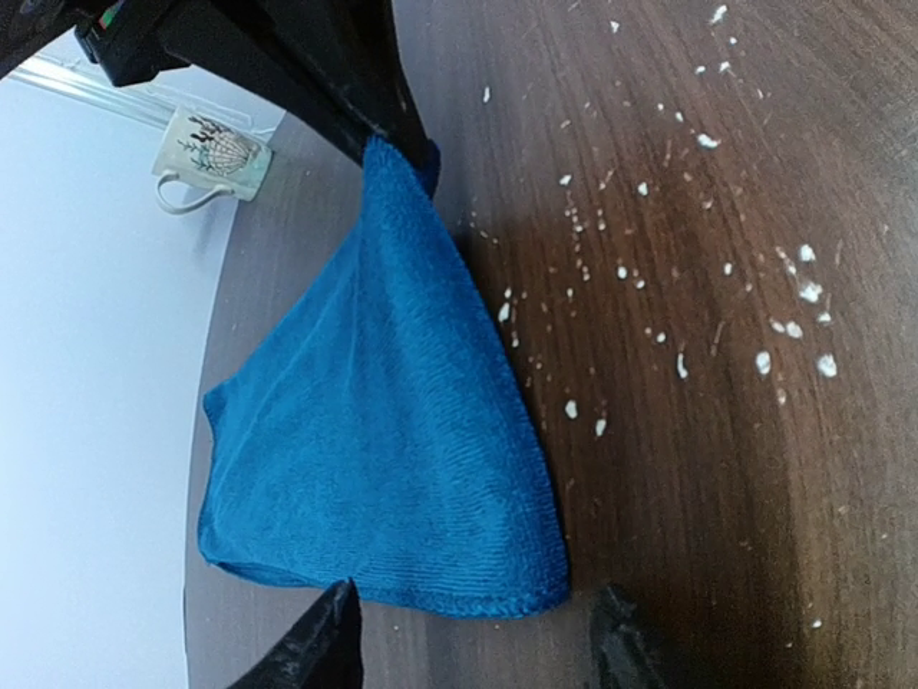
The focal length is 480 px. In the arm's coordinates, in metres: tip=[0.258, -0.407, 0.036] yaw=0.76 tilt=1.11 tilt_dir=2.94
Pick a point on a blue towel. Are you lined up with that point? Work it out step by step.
Blue towel: at (377, 455)
Spot straight below the gripper: (526, 603)
Gap right in the picture: about -0.062 m
Gap up in the picture: about 0.044 m
Picture right, in the arm's axes = (cos(yaw), sin(yaw)) = (cos(0.76), sin(0.76)) = (0.725, 0.689)
Picture up, in the arm's axes = (-sin(yaw), cos(yaw)) = (-0.689, 0.725)
Move = gap right * picture right + gap up * picture up = -0.062 * (0.725, 0.689) + 0.044 * (-0.689, 0.725) = (-0.075, -0.011) m
Goal = tip + move = (0.258, -0.407) + (-0.075, -0.011) = (0.183, -0.418) m
Length of the move = sqrt((-0.075)^2 + (-0.011)^2) = 0.076 m
Lined up (within 0.02 m)? 0.076 >= 0.02, so no
